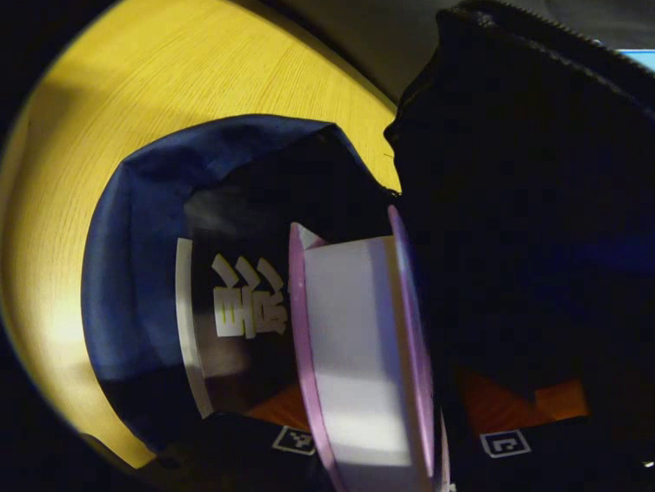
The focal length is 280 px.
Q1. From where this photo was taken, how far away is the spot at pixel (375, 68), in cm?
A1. 34.1 cm

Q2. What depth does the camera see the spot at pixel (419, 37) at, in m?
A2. 0.250 m

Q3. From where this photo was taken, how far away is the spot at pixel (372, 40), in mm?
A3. 278 mm

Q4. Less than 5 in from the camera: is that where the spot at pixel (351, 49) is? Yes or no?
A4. no

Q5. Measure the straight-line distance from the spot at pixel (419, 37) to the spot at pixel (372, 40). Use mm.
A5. 64 mm

